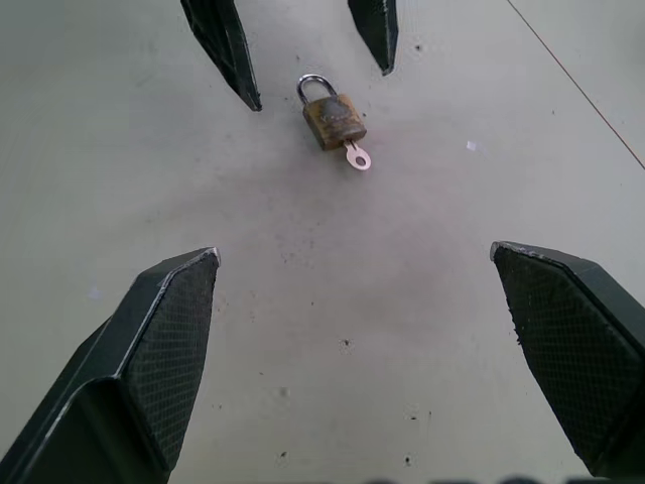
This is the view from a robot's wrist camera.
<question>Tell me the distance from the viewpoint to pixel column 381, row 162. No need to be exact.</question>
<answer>21 centimeters.</answer>
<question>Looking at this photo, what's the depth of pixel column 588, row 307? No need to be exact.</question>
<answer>7 centimeters.</answer>
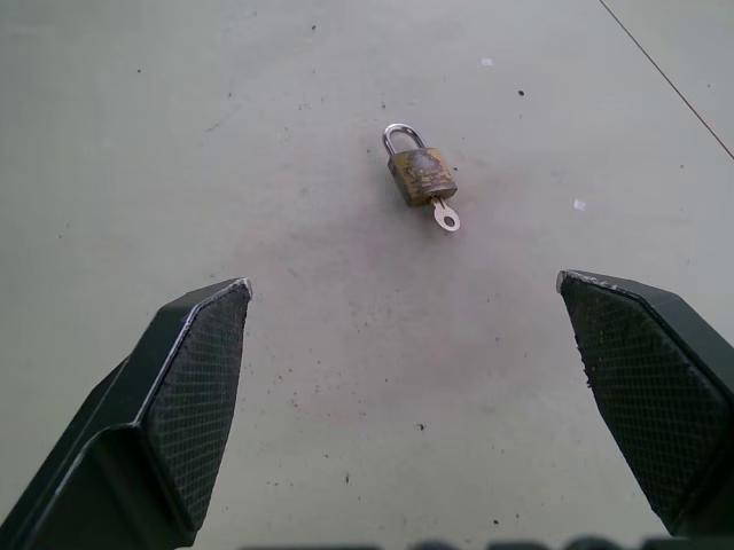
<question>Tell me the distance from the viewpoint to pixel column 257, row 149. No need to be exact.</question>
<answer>21 centimeters.</answer>
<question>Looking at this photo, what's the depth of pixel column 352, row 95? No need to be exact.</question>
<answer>23 centimeters.</answer>
